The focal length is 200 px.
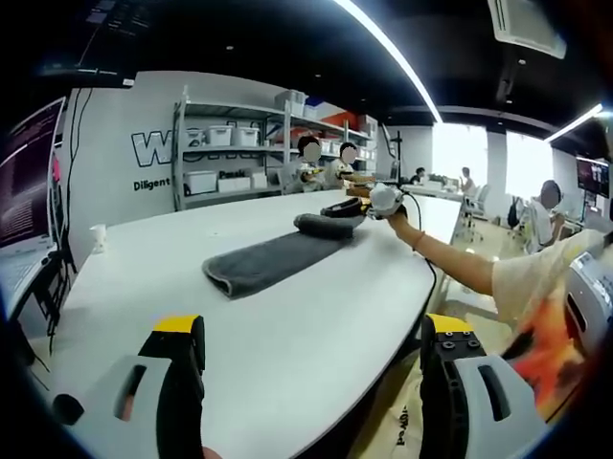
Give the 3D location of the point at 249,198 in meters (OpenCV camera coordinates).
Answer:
(-0.937, -0.482, 3.019)

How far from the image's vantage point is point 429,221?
799mm

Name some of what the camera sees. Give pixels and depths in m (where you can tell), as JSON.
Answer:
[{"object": "white table", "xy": [144, 288], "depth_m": 0.281}, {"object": "small white bottle", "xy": [98, 236]}, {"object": "laptop", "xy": [24, 240]}, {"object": "grey towel", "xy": [278, 259], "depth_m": 0.424}]

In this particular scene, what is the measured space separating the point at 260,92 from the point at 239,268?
3.380 metres

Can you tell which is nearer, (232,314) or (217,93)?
(232,314)

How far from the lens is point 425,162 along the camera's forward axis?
5.200 m

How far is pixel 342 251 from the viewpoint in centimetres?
50.0

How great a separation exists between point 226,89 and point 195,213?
8.348 ft

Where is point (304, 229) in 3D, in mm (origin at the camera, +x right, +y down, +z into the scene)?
(-18, -2, 589)

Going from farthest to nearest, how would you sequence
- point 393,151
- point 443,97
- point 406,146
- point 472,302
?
point 406,146 > point 443,97 > point 393,151 > point 472,302

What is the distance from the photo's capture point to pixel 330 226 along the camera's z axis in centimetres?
56.0

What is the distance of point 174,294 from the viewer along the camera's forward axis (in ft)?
0.939

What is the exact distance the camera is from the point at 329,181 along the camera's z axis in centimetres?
216.1

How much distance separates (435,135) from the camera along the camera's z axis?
4786 millimetres

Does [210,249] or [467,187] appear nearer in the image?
[210,249]

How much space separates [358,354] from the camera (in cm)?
19.7

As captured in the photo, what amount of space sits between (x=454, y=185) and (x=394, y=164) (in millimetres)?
1922

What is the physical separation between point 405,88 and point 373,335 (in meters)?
4.812
